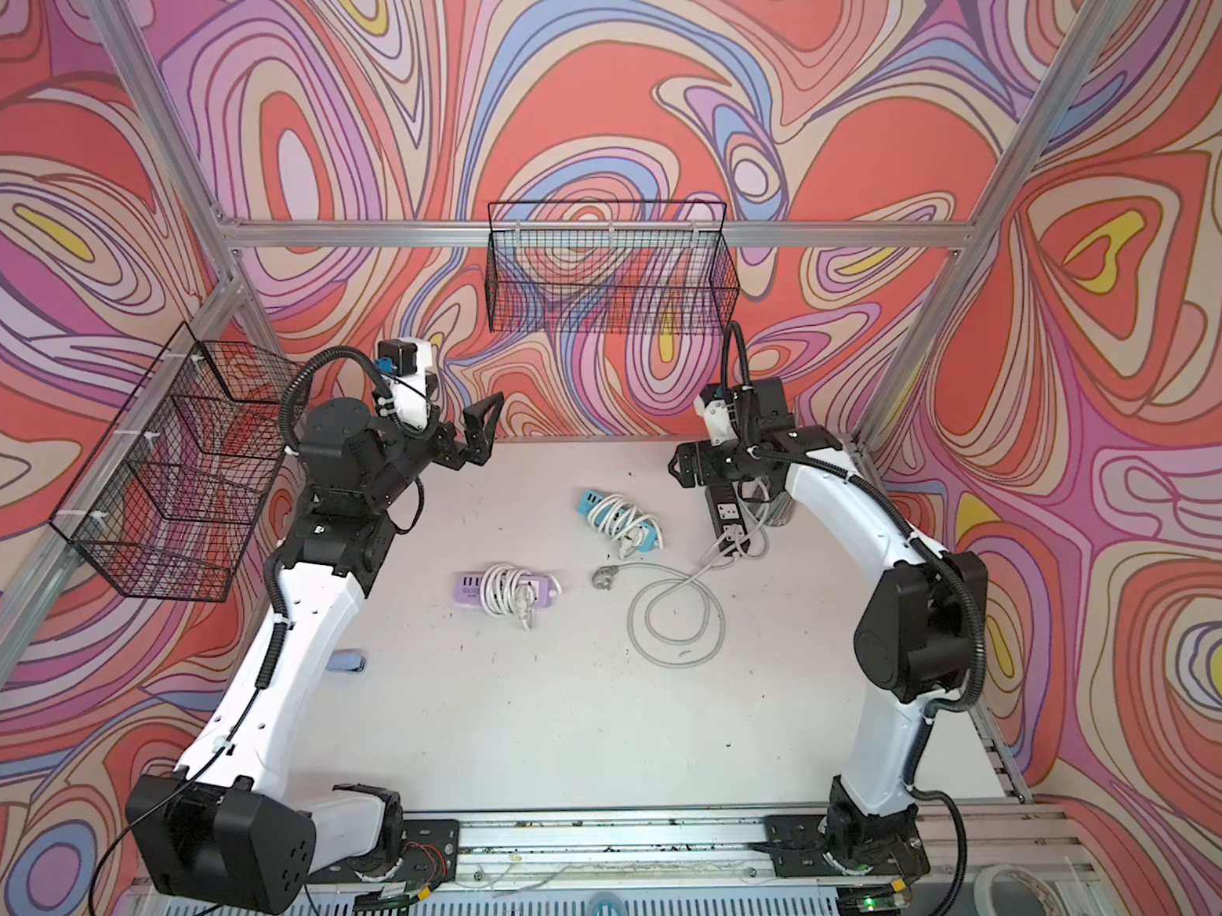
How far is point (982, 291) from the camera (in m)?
0.923
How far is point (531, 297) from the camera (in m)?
1.021
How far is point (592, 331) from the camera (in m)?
1.090
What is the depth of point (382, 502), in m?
0.575
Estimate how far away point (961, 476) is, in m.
0.963
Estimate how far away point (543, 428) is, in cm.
124.4
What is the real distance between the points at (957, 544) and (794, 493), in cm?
52.3
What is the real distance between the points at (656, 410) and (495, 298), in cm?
44.2
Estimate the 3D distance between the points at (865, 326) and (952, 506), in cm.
36.0
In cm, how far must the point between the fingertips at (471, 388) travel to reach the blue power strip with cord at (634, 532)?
43.2
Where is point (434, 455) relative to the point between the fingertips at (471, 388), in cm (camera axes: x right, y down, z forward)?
-3.0, 8.5, -6.2
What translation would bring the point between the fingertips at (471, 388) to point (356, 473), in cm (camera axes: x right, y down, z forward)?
-7.8, 10.8, -16.4
